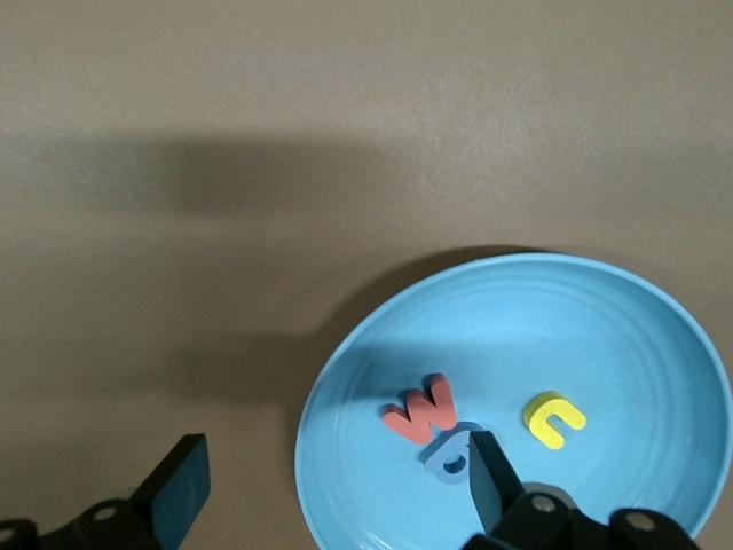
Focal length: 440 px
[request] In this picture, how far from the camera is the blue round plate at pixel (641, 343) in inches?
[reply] 7.8 inches
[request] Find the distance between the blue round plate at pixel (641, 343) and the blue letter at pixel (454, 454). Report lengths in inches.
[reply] 3.9 inches
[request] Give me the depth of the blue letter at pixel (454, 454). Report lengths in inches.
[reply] 8.3 inches
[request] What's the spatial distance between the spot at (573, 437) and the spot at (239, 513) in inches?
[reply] 6.9 inches
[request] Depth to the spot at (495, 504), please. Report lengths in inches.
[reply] 4.6 inches
